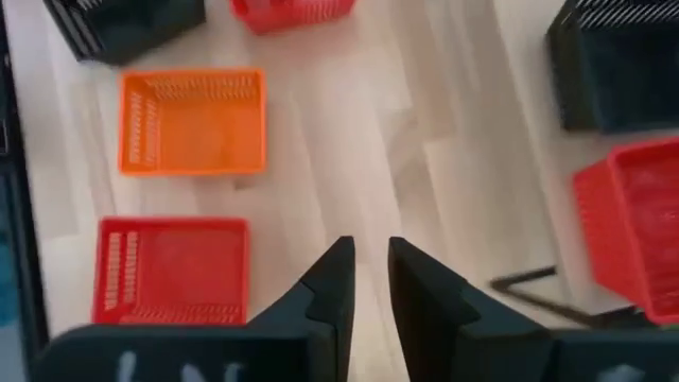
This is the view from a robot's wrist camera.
pixel x=651, y=202 vs pixel x=37, y=229, which is further away
Return JSON. Answer: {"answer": "pixel x=37, y=229"}
Give me the range from the camera to pixel x=222, y=82. Measure in cm. Return JSON. Answer: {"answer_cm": 39.0}
Can you tell how far pixel x=525, y=180 is from the camera in cm? Return JSON. Answer: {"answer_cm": 42.9}
What is the distance between the camera and pixel x=430, y=187 in cm? Return JSON. Answer: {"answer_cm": 42.4}
I want to know how far pixel x=76, y=325 is from the camera. Measure in cm. Return JSON. Answer: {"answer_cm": 39.4}
Let me check the distance from pixel x=27, y=141 to pixel x=76, y=325. Measure in cm. Return JSON. Answer: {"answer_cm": 22.9}
I'm checking: pixel x=27, y=141 further than 100 cm from the camera? Return JSON. Answer: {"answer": false}
